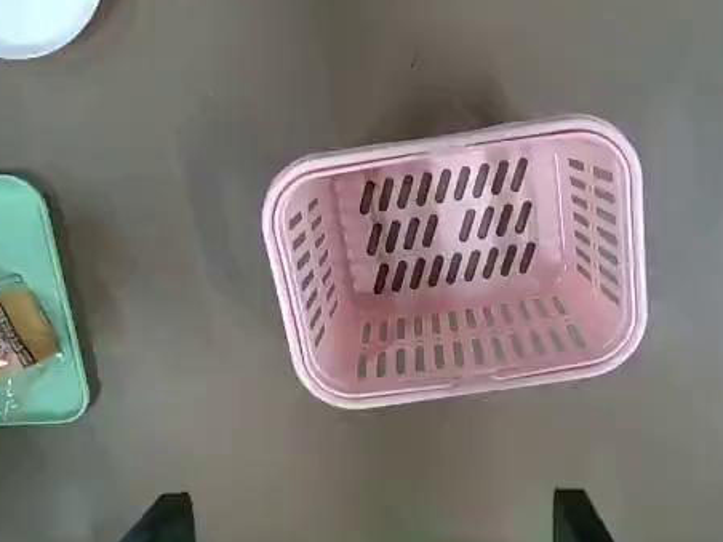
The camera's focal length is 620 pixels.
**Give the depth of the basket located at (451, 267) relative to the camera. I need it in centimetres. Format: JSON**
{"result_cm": 60.9}

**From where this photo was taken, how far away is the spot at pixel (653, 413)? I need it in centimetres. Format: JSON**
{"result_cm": 63.6}

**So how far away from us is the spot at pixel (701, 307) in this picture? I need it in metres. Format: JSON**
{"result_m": 0.598}

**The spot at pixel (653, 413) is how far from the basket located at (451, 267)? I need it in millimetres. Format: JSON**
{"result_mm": 273}

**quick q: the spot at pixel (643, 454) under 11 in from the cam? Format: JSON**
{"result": false}

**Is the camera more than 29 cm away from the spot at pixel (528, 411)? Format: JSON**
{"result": true}

